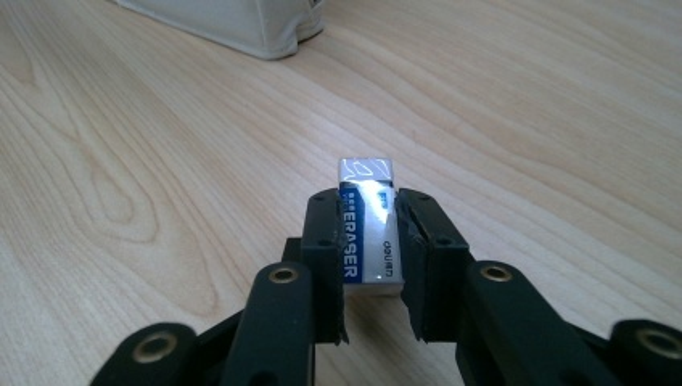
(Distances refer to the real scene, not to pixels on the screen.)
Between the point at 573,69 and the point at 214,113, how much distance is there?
0.571 ft

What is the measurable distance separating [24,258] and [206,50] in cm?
12.0

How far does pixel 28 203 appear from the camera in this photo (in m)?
0.131

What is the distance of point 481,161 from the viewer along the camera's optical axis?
0.141 metres

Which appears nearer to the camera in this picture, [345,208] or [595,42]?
[345,208]

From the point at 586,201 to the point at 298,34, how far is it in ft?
0.488

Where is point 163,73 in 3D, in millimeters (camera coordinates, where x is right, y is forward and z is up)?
(-87, 171, 59)

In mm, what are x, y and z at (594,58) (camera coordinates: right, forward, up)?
(129, 176, 68)

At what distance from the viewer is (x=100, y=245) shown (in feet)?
0.397

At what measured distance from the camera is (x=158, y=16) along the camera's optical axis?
192 millimetres

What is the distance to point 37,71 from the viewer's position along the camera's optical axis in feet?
0.564

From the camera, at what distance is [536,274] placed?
0.380 ft

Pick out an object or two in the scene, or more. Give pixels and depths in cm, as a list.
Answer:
- eraser [367, 230]: 8.7 cm
- case [243, 24]: 16.3 cm

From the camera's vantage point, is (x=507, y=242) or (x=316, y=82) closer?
(x=507, y=242)

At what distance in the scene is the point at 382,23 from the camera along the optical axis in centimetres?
19.3

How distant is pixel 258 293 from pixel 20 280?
0.350ft

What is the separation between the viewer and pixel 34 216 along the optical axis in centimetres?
12.8
